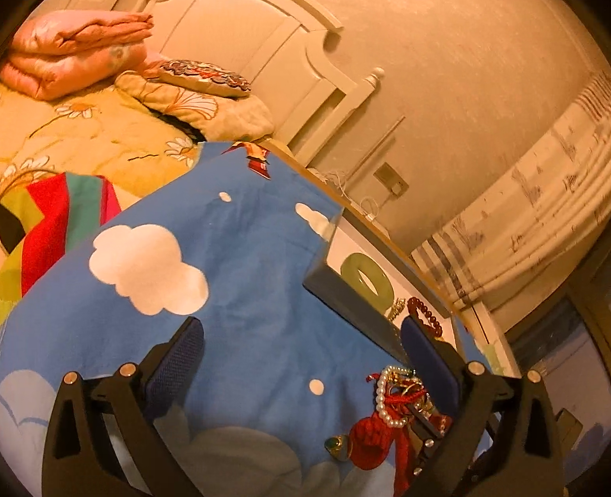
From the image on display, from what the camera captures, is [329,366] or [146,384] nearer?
[146,384]

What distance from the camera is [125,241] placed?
0.12 metres

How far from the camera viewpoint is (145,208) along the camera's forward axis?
0.477 ft

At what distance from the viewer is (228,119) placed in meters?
0.63

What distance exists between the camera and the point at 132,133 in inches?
16.80

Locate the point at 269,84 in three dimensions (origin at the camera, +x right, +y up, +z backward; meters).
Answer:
(-0.157, 0.720, -0.871)

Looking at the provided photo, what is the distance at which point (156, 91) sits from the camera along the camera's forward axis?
0.54m

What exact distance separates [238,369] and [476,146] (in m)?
1.28

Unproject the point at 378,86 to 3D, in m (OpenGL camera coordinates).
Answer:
(0.321, 0.706, -0.844)

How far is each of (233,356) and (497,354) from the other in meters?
0.75

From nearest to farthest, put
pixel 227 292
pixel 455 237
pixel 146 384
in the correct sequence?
pixel 146 384
pixel 227 292
pixel 455 237

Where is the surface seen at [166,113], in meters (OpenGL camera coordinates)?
(-0.418, 0.412, -0.554)

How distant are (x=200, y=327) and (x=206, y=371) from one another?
26 mm

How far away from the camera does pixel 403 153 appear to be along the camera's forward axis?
97.9 centimetres

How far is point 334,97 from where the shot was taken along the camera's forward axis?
34.59 inches

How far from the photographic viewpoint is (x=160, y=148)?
1.533ft

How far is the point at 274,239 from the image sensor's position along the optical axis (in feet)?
0.74

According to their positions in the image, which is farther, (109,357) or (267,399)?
(267,399)

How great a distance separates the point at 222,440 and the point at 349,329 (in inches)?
5.96

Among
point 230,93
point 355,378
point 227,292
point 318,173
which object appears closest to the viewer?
point 227,292

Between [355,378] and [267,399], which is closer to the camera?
[267,399]

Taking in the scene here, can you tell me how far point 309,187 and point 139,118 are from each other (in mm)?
557

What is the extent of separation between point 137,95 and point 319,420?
90.3cm
